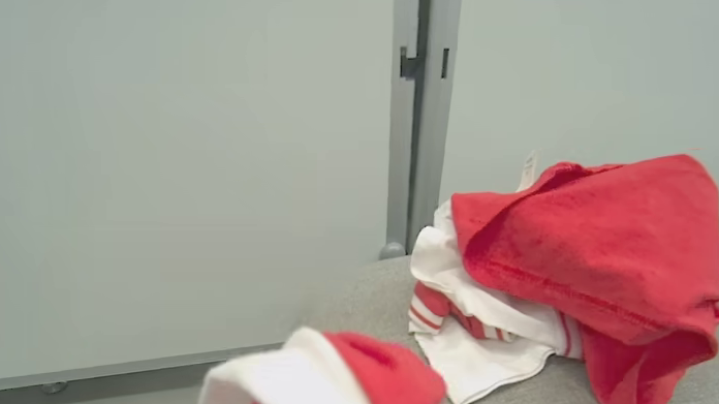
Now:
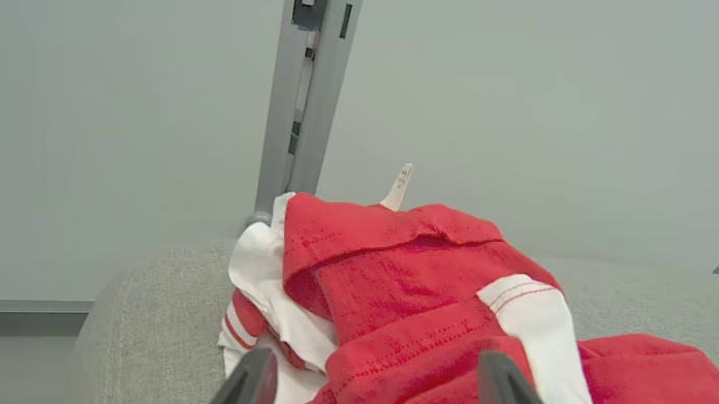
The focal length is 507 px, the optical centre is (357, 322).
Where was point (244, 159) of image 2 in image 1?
[372, 200]
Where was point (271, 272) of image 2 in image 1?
[446, 263]
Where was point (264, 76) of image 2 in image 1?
[382, 126]
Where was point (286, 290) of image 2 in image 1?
[463, 273]
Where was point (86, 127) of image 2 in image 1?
[246, 199]
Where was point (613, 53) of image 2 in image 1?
[701, 27]
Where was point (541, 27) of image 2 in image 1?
[624, 22]
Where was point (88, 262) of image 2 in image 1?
[255, 312]
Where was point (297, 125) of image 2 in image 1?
[413, 161]
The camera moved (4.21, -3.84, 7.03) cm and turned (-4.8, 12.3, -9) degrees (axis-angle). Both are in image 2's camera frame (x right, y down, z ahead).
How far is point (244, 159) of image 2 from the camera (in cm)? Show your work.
Same point in image 1: (372, 200)
Lens distortion: small
Corrected for the turn = (372, 200) rotated by (4.8, -12.3, 9) degrees = (285, 147)
Disparity in x = 285 − 244 = 41 px
Pixels from centre = 285 − 357 = -72 px
Depth = (focal length × move right − pixels from centre × move ahead) ÷ disparity = (507 × 4.21 − (-72) × 7.03) ÷ 41 = (2134.47 − (-506.16)) ÷ 41 = 2640.63 ÷ 41 = 64.4 cm
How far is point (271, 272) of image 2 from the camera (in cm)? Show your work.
Same point in image 1: (446, 263)
Lens distortion: small
Corrected for the turn = (446, 263) rotated by (4.8, -12.3, 9) degrees = (348, 227)
Disparity in x = 348 − 271 = 77 px
Pixels from centre = 348 − 357 = -9 px
Depth = (focal length × move right − pixels from centre × move ahead) ÷ disparity = (507 × 4.21 − (-9) × 7.03) ÷ 77 = (2134.47 − (-63.27)) ÷ 77 = 2197.74 ÷ 77 = 28.5 cm
